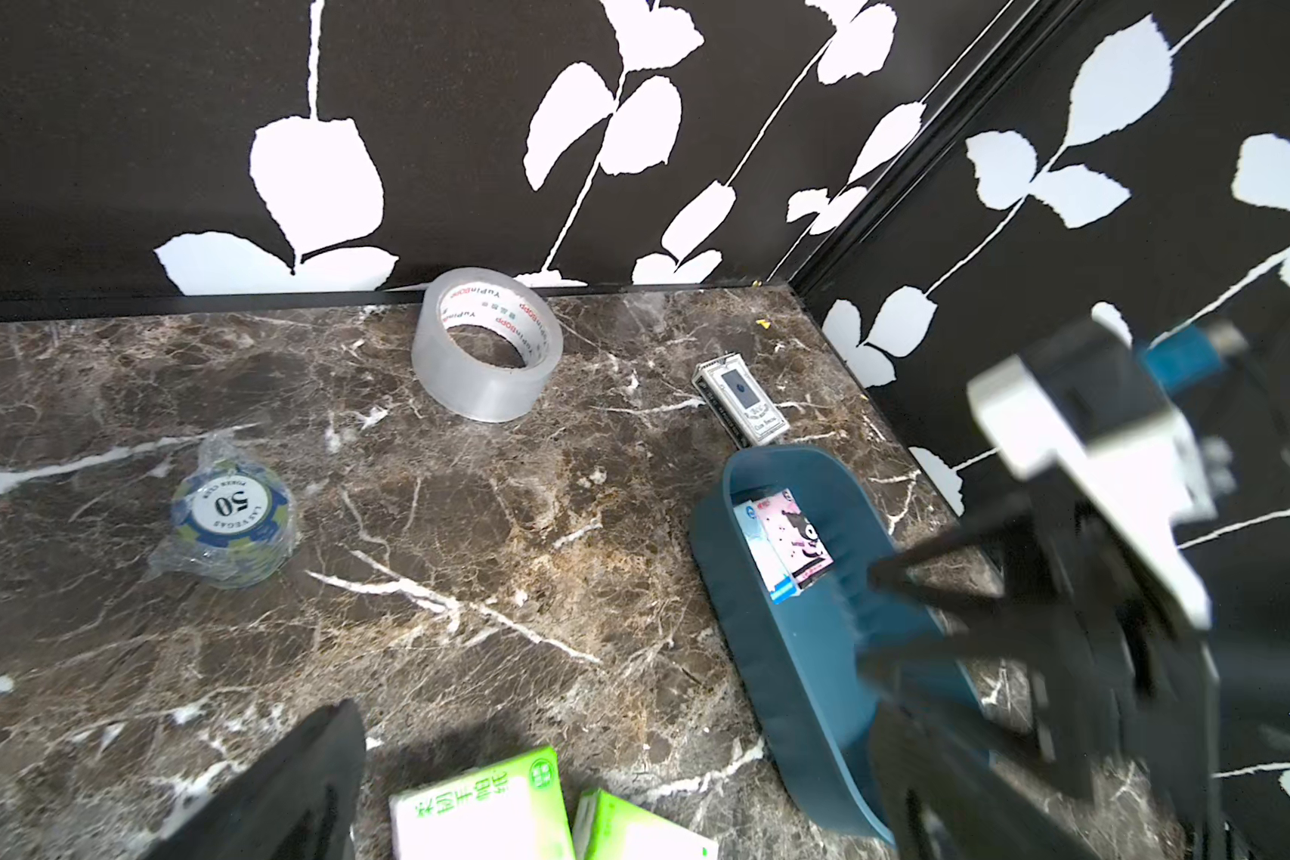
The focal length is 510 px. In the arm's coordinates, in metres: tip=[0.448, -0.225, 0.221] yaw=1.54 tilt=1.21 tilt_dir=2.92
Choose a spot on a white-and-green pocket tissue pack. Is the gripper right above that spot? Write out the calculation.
White-and-green pocket tissue pack: pixel (481, 829)
Going straight down, the gripper lands at: (437, 818)
Gap right in the image ≈ 0.019 m
Gap up in the image ≈ -0.003 m
Image right, in the arm's axes = (cos(yaw), sin(yaw)) = (cos(1.54), sin(1.54)) = (0.031, 1.000)
Image up, in the arm's axes = (-sin(yaw), cos(yaw)) = (-1.000, 0.031)
Move = gap right * image right + gap up * image up = 0.019 * (0.031, 1.000) + (-0.003) * (-1.000, 0.031) = (0.004, 0.019) m
Target = tip + move = (0.448, -0.225) + (0.004, 0.019) = (0.452, -0.206) m
Distance to move = sqrt(0.004^2 + 0.019^2) = 0.019 m
Lined up (within 0.02 m)? 0.019 < 0.02, so yes
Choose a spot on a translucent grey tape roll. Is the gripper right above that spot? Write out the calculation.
Translucent grey tape roll: pixel (485, 391)
Going straight down, the gripper lands at: (437, 818)
Gap right in the image ≈ -0.022 m (as if seen from straight overhead; perspective puts the point's pixel right of the landing spot)
Gap up in the image ≈ 0.220 m
Image right, in the arm's axes = (cos(yaw), sin(yaw)) = (cos(1.54), sin(1.54)) = (0.031, 1.000)
Image up, in the arm's axes = (-sin(yaw), cos(yaw)) = (-1.000, 0.031)
Move = gap right * image right + gap up * image up = -0.022 * (0.031, 1.000) + 0.220 * (-1.000, 0.031) = (-0.221, -0.015) m
Target = tip + move = (0.448, -0.225) + (-0.221, -0.015) = (0.227, -0.240) m
Distance to move = sqrt((-0.221)^2 + (-0.015)^2) = 0.222 m
Lined up (within 0.02 m)? 0.222 >= 0.02, so no
